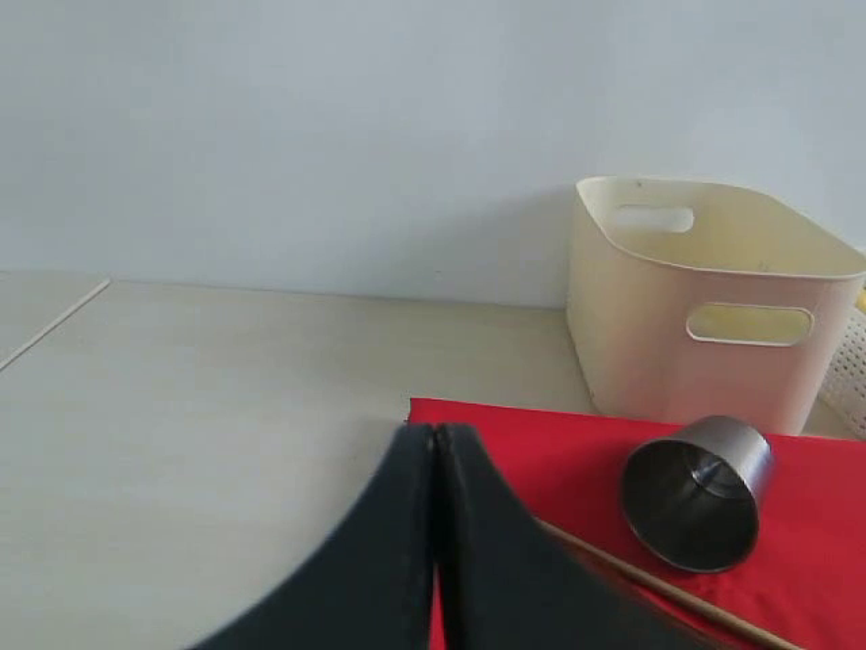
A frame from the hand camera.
[INFO] lateral and vertical end effector move to the steel cup: right 16 cm, then down 19 cm
[INFO] the cream bin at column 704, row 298 ahead of fingertips along the tool axis: 30 cm
[INFO] remaining stroke from the jaw tips to the steel cup: 25 cm
[INFO] gripper lateral delta to the cream bin: right 17 cm
